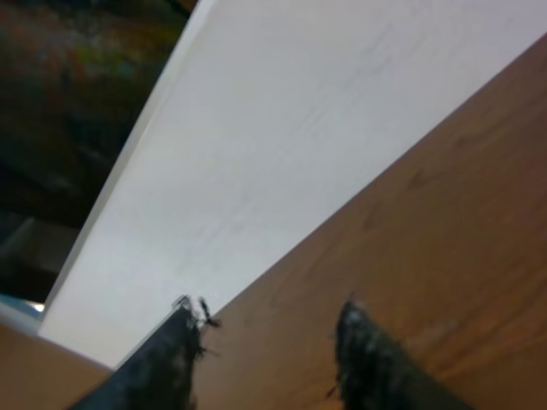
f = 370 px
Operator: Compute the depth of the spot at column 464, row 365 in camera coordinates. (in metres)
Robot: 0.317 meters
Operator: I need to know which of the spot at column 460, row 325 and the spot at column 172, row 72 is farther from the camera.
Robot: The spot at column 172, row 72
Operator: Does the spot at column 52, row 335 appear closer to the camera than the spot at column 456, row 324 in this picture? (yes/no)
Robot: No
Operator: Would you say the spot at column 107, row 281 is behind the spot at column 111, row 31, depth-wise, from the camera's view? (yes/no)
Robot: No
